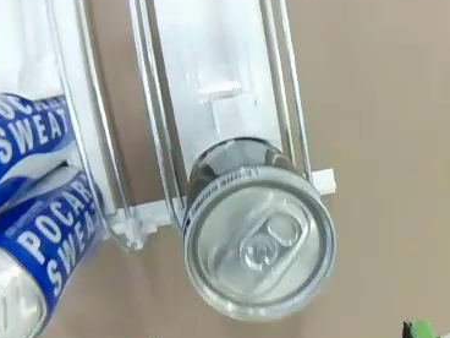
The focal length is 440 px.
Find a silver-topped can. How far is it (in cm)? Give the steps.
Pixel: (257, 228)
Opposite edges: (184, 229), (333, 229)
Size in the image = 333 - 184 = 149 px
Physical size: about 5.2 cm
Distance = focal length * physical size / size in the image = 440 * 5.2 / 149 = 15.4 cm
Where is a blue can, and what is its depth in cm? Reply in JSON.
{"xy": [1, 283], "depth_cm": 15.1}
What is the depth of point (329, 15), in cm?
27.0
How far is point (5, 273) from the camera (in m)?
0.151
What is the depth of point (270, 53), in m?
0.272
